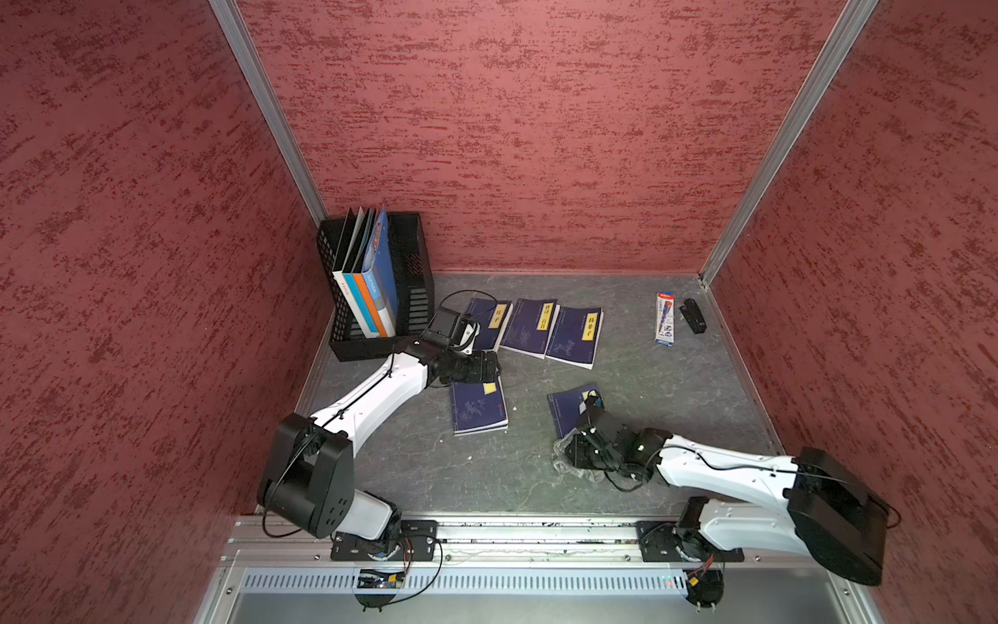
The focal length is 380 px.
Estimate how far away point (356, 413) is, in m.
0.482
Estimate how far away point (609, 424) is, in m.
0.665
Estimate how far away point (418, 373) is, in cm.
58.2
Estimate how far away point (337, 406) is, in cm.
48.6
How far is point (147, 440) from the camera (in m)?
0.578
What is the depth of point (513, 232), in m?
1.135
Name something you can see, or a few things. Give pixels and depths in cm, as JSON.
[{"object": "blue orange upright folder", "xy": [377, 281], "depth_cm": 83.6}, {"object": "slotted cable duct", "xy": [253, 581], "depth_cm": 71.4}, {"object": "small black device", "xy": [690, 310], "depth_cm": 109.5}, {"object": "white blue pen box", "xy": [664, 330], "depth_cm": 108.0}, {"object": "black mesh file basket", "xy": [374, 265], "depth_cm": 80.7}, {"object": "white teal upright book", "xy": [346, 281], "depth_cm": 81.6}]
